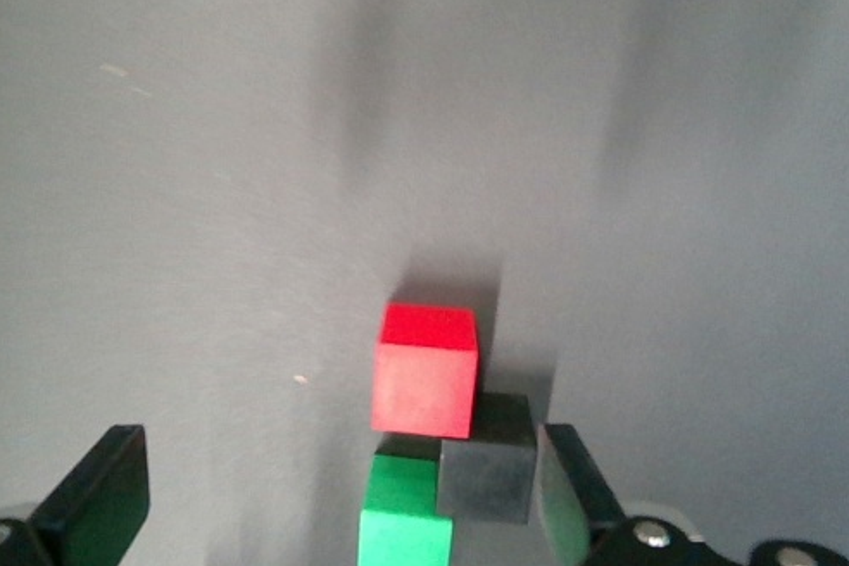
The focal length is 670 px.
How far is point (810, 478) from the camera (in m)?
0.26
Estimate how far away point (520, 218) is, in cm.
24.6
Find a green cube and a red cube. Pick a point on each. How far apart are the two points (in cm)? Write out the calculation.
Green cube: pixel (406, 539), depth ≈ 22.8 cm
Red cube: pixel (425, 364), depth ≈ 21.6 cm
Offset across the image ≈ 6.3 cm
Depth offset = 22.8 − 21.6 = 1.2 cm
Distance = √(offset across the image² + depth offset²) = √(6.3² + 1.2²) = 6.4 cm
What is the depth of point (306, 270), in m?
0.26
